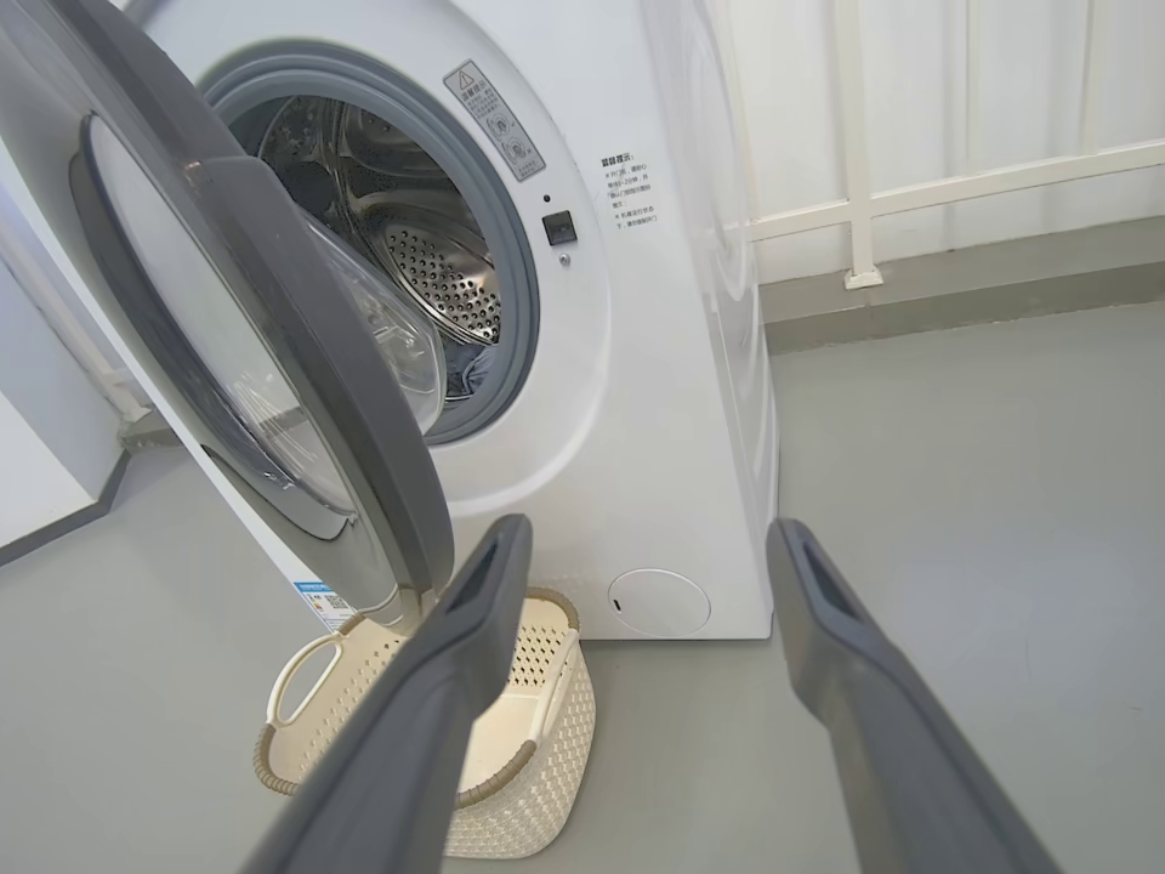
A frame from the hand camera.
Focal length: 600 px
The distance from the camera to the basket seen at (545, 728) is 44.6 centimetres.
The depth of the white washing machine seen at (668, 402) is 46.6 centimetres.
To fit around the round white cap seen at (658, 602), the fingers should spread 9.6 centimetres.
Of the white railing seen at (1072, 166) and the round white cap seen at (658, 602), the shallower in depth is the round white cap.
